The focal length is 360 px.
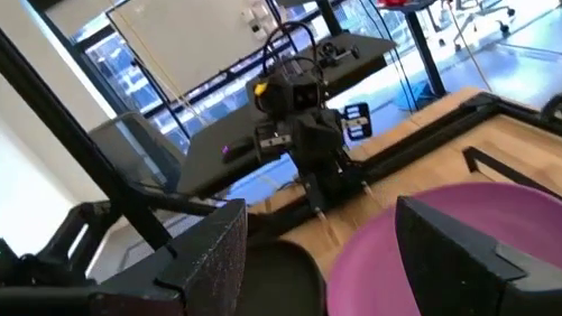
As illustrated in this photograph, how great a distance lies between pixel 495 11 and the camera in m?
3.259

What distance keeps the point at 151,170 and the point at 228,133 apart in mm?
901

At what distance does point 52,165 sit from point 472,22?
4006 millimetres

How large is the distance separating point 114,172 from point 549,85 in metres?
2.590

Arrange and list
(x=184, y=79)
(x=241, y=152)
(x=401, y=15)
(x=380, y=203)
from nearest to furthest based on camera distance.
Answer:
(x=380, y=203)
(x=241, y=152)
(x=401, y=15)
(x=184, y=79)

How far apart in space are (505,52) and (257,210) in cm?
293.8

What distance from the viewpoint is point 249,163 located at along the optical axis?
107.1 centimetres

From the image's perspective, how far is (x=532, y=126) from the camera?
0.649 m

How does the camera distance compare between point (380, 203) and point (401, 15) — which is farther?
point (401, 15)

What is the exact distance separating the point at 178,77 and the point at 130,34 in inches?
21.37

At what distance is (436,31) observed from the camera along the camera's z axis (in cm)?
330.1

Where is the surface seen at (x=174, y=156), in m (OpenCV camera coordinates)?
(-0.587, -0.010, 2.021)

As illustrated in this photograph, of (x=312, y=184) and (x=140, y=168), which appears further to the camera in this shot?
(x=140, y=168)

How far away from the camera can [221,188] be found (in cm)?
108.3

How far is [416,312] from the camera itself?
30.2cm

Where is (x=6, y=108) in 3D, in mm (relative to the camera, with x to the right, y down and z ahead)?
(-2276, -413, 3020)

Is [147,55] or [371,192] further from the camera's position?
[147,55]

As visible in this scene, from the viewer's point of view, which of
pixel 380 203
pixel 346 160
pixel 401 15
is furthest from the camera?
pixel 401 15

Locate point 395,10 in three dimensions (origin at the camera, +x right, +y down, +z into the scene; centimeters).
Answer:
(83.3, -107.4, 260.7)

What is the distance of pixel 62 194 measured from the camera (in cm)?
334.2

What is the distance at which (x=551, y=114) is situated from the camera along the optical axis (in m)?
0.614

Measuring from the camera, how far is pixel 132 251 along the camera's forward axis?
3.204 m

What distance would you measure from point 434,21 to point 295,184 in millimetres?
3022
